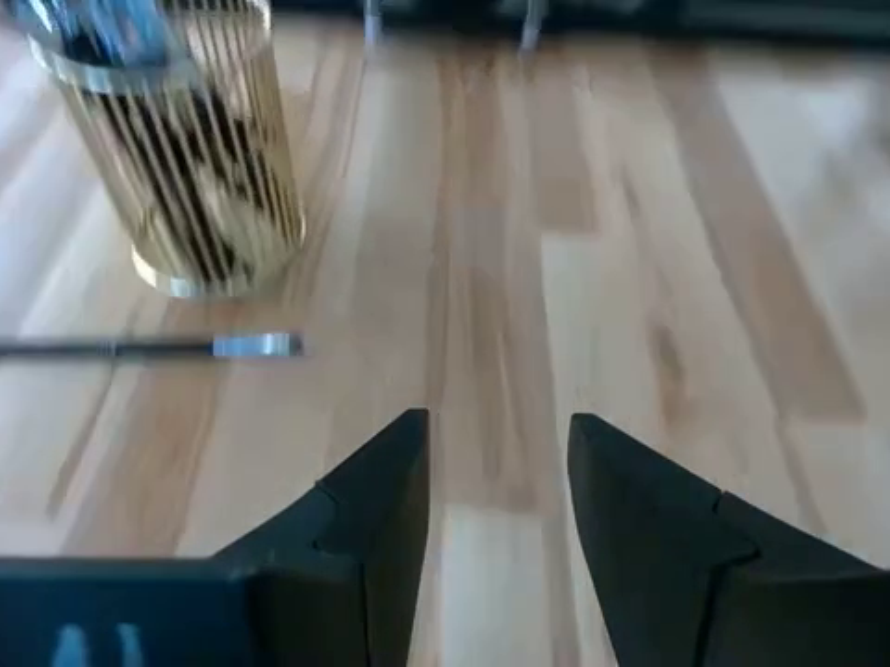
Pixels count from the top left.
which way to nudge the arm for the silvery ferrule, left or right
Answer:
left
How far is the silvery ferrule beyond where the jaws currently end, along the gripper axis?
Answer:
0.137 m
